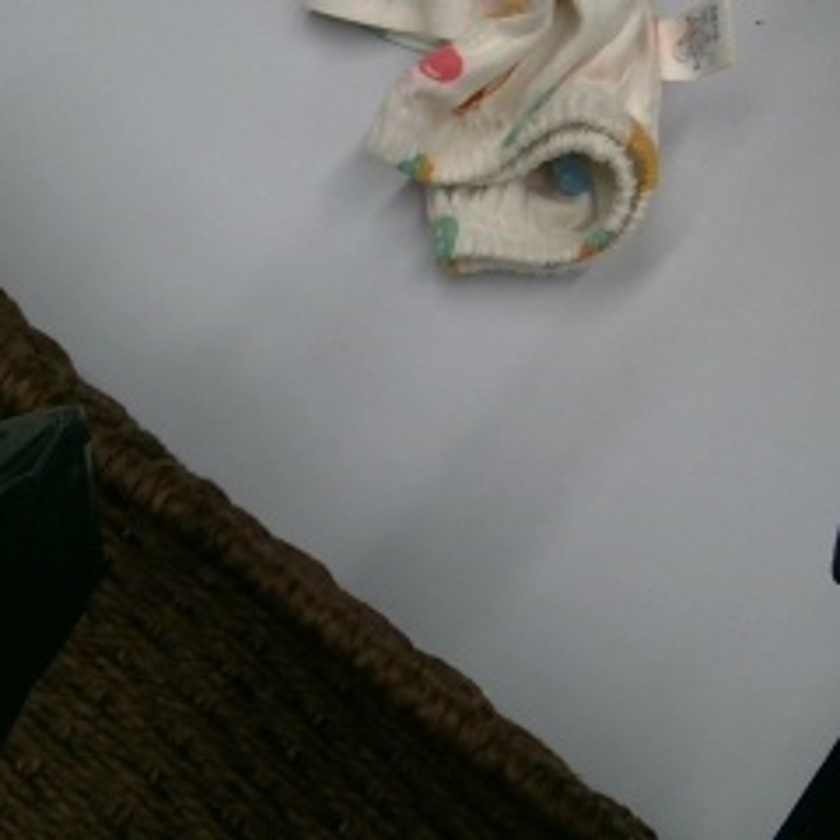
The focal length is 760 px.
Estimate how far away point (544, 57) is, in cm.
23.3
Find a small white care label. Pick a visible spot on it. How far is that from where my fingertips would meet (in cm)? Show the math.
Where the fingertips would meet: at (477, 433), depth ≈ 11.2 cm
Small white care label: at (694, 43), depth ≈ 23.7 cm
Ahead = object depth - fingertip depth = 23.7 - 11.2 = 12.5 cm
Right of the fingertips ≈ 7.9 cm
Down from the fingertips ≈ -12.0 cm
Distance = √(ahead² + right² + down²) = √(12.5² + 7.9² + (-12.0)²) = 19.0 cm
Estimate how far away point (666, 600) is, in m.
0.218
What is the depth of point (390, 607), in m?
0.217
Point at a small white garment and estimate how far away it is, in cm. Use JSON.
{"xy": [516, 124], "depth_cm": 23.8}
